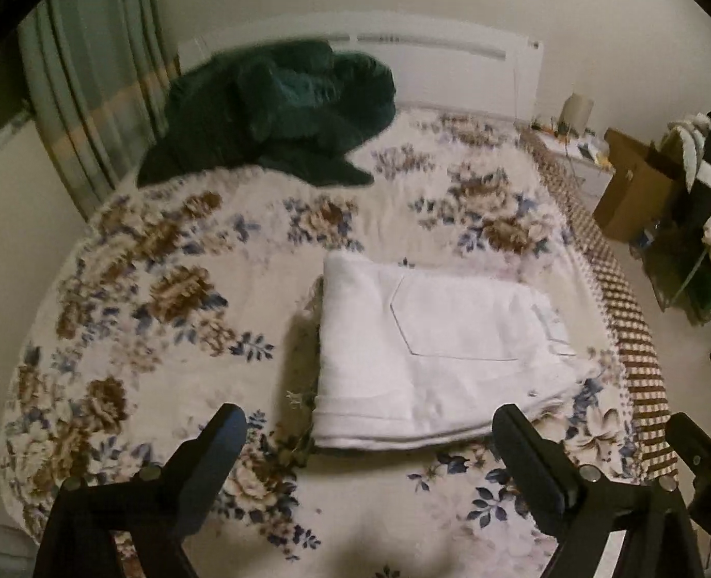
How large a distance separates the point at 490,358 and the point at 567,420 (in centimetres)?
31.0

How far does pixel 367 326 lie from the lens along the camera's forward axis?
1.078ft

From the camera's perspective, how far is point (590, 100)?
3.731ft

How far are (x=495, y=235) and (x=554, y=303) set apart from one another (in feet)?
0.757

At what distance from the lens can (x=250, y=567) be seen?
32.4 cm

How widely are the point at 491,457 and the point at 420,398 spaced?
26.1 cm

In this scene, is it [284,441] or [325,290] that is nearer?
[325,290]

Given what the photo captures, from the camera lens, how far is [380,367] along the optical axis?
30.0 cm

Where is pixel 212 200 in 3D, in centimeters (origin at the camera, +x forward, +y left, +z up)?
(81.0, 40.3, 25.7)

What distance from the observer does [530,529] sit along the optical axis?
0.336 meters

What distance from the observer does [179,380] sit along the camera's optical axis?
505 millimetres

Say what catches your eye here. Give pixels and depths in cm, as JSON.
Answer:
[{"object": "floral bedspread", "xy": [169, 295], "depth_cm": 61.9}, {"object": "dark green garment", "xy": [282, 109], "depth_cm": 82.1}, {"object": "headboard", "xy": [443, 58], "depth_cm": 114.4}]

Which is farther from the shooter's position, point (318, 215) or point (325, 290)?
point (318, 215)

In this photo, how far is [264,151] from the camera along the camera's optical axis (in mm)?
874

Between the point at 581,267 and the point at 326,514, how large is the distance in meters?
0.786

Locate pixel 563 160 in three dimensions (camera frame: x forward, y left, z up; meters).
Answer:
(1.189, -0.971, 0.638)

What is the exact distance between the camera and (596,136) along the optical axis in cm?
129.6

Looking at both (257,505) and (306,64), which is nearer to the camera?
(257,505)
